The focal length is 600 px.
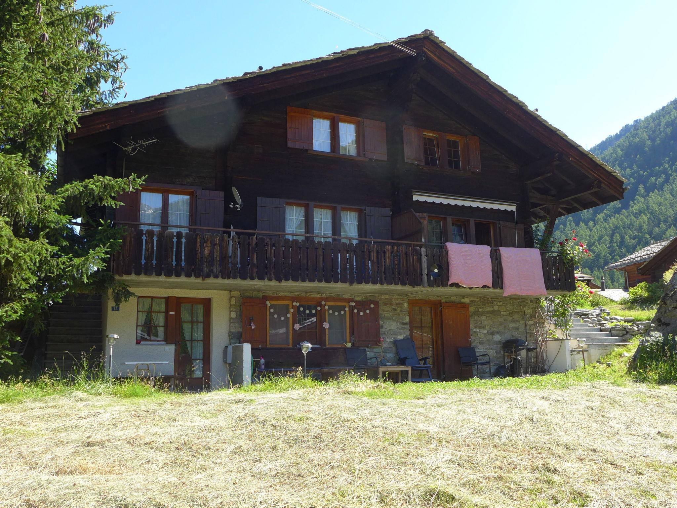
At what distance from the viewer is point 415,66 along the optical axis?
14477 mm

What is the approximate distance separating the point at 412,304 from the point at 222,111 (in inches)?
246

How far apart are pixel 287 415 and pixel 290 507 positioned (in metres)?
2.56

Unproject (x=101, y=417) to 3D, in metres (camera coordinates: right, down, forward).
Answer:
(-2.74, 1.89, 6.98)

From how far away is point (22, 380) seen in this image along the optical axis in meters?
9.51

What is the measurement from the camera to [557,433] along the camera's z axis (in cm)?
639

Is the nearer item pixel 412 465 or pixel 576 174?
pixel 412 465

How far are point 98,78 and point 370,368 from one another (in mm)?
11742

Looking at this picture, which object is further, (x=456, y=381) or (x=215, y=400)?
(x=456, y=381)

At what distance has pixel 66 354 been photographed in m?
12.0

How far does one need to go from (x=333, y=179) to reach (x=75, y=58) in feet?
19.8

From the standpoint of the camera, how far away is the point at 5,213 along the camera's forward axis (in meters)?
8.41

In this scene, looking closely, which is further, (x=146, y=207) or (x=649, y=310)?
(x=649, y=310)

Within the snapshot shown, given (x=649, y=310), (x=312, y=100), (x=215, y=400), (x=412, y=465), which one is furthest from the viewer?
(x=649, y=310)

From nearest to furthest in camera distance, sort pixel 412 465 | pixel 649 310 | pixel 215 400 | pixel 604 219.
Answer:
pixel 412 465
pixel 215 400
pixel 649 310
pixel 604 219

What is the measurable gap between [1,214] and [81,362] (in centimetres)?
421

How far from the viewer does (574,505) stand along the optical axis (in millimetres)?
4621

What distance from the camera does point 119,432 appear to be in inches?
247

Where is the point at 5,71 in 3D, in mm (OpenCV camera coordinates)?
(-4699, -2575, 8492)

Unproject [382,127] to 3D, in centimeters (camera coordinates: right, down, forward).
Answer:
(110, -313, 1496)

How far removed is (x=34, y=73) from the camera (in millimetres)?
8773

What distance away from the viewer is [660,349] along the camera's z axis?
11.4 meters

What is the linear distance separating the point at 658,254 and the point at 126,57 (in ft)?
78.0
